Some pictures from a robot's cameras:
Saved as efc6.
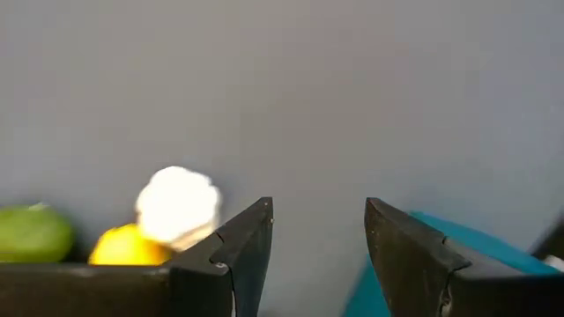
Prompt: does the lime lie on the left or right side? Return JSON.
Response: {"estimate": "left"}

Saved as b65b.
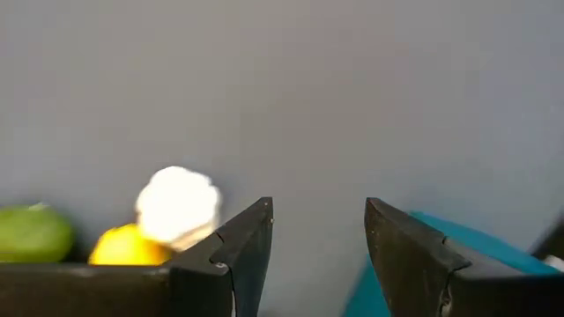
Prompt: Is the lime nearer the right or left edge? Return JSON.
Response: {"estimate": "left"}

